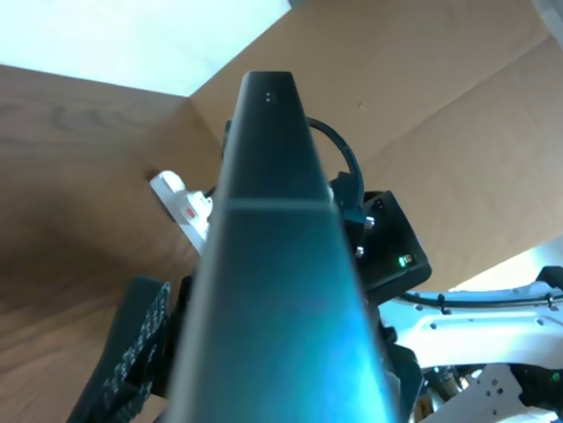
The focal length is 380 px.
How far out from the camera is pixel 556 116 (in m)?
0.854

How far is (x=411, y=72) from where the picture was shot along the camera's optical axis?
0.910 meters

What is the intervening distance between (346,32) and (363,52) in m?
0.063

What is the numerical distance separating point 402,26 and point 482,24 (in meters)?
0.169

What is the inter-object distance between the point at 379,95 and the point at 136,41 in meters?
0.566

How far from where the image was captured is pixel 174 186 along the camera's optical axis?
0.648m

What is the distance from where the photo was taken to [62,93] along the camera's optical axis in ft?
1.909

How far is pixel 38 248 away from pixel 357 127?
0.771 meters

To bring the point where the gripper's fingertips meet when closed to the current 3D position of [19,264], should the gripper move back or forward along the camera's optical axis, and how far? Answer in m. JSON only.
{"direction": "forward", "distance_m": 0.265}

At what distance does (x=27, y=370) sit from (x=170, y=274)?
0.824ft

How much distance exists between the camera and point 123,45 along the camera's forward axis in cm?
64.9

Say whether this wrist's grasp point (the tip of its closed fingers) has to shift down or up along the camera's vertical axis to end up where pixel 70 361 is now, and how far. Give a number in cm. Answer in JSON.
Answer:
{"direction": "down", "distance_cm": 10.8}

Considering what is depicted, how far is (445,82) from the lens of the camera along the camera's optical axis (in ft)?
2.939

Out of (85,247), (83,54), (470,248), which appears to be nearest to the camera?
(85,247)

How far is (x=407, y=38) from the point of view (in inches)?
35.26

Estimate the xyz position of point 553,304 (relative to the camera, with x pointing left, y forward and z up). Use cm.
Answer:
(-23.0, 32.6, -7.9)

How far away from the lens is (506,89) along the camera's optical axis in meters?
0.868

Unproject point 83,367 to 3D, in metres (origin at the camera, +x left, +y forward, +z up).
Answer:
(0.191, 0.359, -0.150)

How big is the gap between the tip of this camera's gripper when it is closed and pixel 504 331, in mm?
286

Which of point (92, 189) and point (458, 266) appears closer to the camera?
point (92, 189)

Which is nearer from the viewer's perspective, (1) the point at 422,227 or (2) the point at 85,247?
(2) the point at 85,247

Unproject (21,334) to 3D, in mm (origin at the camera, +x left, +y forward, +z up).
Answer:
(230, 327, -108)

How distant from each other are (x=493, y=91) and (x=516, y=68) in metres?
0.063

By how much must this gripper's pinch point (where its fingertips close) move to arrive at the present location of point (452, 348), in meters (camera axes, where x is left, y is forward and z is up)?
(-0.140, 0.212, -0.076)

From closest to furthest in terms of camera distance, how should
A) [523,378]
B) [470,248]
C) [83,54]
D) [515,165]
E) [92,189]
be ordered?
[523,378] < [92,189] < [83,54] < [515,165] < [470,248]

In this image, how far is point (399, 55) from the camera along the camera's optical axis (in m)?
0.908

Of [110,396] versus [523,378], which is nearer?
[110,396]
